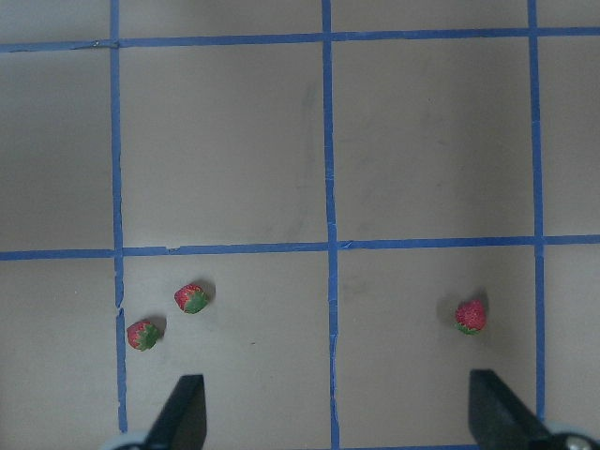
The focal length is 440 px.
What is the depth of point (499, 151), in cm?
49.6
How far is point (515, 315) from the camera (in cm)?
50.0
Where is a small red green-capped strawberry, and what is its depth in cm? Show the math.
Position in the image: (190, 297)
Edge pixels: (183, 287), (199, 310)
Apparent size = sqrt((199 - 183)^2 + (310 - 287)^2) = 28 px
Physical size ≈ 3.1 cm
Distance = focal length * physical size / apparent size = 440 * 3.1 / 28 = 48.7 cm
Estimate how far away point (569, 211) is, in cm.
49.7
